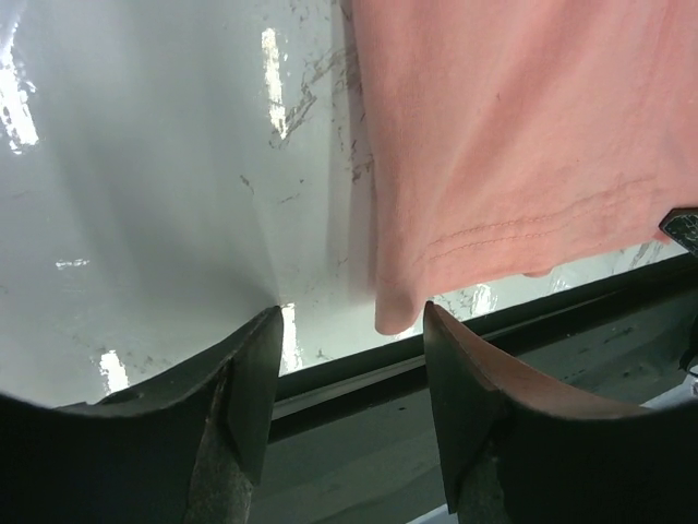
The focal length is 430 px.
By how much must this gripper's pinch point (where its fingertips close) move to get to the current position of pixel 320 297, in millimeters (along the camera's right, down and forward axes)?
(-11, -6, 7)

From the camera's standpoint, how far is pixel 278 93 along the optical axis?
0.116 meters

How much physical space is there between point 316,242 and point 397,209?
0.096 feet

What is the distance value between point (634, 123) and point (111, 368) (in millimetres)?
217

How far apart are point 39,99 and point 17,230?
3.3 centimetres

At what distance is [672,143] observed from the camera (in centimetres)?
19.3

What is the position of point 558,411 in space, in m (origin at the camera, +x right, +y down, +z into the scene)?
(0.030, 0.022, 0.062)

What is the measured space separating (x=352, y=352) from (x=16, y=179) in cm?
12.4

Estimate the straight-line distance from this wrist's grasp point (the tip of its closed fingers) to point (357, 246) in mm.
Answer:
25

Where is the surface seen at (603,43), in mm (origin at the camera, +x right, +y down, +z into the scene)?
(86, -76, 146)

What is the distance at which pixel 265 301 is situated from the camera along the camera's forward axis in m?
0.147

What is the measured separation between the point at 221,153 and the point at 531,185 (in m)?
0.117

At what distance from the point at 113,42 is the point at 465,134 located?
0.101 metres

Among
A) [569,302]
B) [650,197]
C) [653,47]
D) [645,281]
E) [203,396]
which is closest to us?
[203,396]

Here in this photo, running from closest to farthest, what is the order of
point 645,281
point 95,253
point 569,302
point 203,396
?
point 203,396 → point 95,253 → point 569,302 → point 645,281

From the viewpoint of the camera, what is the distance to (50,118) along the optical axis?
0.097 m

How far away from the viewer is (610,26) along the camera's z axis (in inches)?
5.68

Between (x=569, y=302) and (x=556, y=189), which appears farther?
(x=569, y=302)

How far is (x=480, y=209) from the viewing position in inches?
6.37

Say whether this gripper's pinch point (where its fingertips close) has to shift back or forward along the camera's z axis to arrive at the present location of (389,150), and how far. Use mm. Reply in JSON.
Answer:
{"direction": "back", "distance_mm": 19}

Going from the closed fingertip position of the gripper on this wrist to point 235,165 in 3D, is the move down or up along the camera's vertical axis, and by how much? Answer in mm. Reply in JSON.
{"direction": "up", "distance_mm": 46}

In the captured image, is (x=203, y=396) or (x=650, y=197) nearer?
(x=203, y=396)

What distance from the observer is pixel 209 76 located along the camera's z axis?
10.7 centimetres

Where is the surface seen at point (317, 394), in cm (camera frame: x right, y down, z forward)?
(-1.6, 5.6, 18.3)

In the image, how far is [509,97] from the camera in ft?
0.470

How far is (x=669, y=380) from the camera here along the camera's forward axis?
357 millimetres

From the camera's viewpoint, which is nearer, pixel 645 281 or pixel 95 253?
pixel 95 253
